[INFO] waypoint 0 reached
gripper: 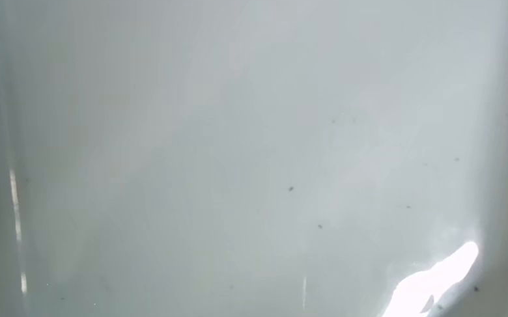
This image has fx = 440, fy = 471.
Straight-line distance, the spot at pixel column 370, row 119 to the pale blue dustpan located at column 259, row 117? The segment joining the spot at pixel column 370, row 119 and the pale blue dustpan located at column 259, row 117 has a length of 2.3 cm.
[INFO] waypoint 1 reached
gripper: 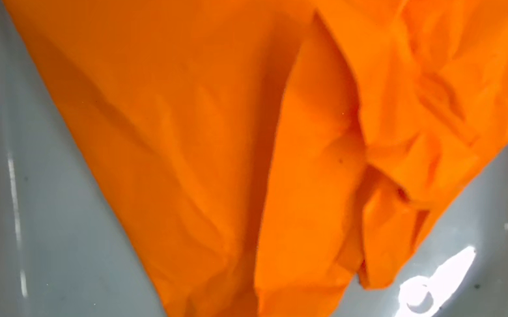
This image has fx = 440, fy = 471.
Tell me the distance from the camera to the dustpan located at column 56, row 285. Seen from the camera, the dustpan located at column 56, row 285 lies at a depth of 9.4 cm.
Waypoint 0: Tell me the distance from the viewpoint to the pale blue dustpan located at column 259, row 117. The depth at the pale blue dustpan located at column 259, row 117 is 9.3 cm.
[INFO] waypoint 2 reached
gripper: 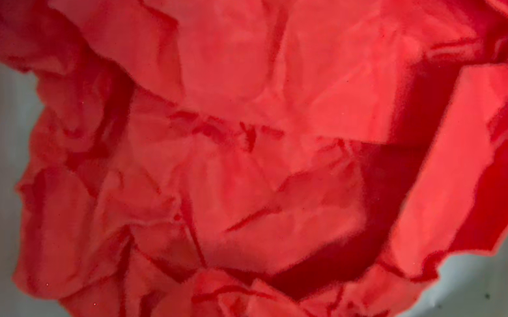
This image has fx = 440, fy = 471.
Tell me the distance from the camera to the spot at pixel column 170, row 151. Along the camera's viewing axis, the spot at pixel column 170, row 151 is 7.9 cm out.
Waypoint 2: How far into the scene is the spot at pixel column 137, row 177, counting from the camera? The spot at pixel column 137, row 177 sits 7.9 cm from the camera.
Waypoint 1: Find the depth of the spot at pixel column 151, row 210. The spot at pixel column 151, row 210 is at a depth of 9.0 cm.
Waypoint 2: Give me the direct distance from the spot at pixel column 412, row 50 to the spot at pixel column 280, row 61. Straight-line distance, the spot at pixel column 412, row 50 to the spot at pixel column 280, row 61: 2.4 cm.
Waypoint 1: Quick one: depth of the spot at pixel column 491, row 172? The depth of the spot at pixel column 491, row 172 is 9.6 cm.
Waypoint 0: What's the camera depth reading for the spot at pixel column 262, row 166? In camera coordinates, the spot at pixel column 262, row 166 has a depth of 9.2 cm.
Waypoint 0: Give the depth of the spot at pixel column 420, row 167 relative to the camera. The camera's distance to the spot at pixel column 420, row 167 comes out to 9.2 cm.
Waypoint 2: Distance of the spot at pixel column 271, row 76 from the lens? The spot at pixel column 271, row 76 lies at roughly 8.0 cm from the camera.
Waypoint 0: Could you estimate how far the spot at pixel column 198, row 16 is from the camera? From the lens, the spot at pixel column 198, row 16 is about 9.4 cm away.
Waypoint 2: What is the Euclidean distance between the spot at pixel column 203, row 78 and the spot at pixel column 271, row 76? The Euclidean distance from the spot at pixel column 203, row 78 to the spot at pixel column 271, row 76 measures 1.2 cm.
